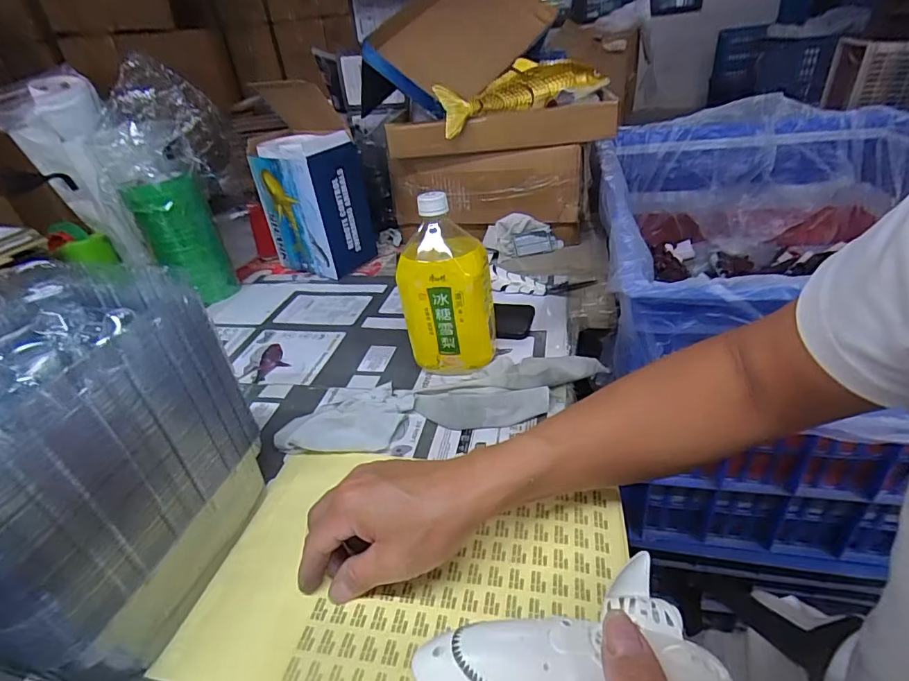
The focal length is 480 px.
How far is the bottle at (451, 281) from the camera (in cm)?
53.6
